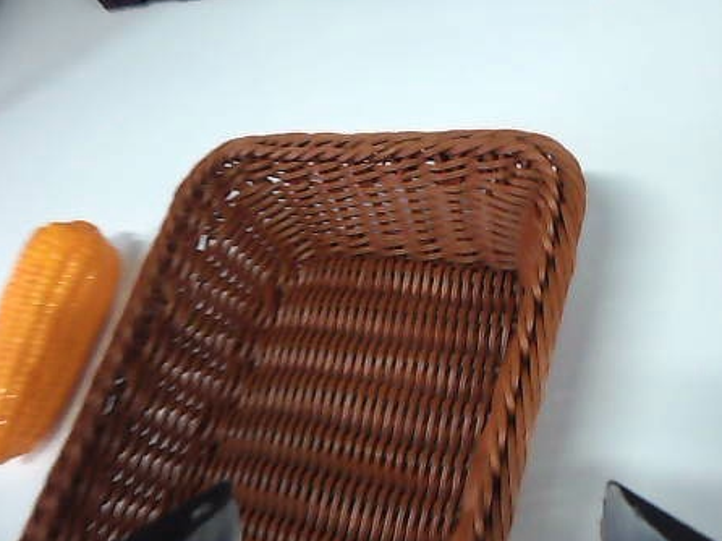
> A card covers exactly one half of the image, left or right. Which half must it be if the orange corn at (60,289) is showing?
right
> Turn this picture through a full turn: is the orange corn then on the left or right of it?
left
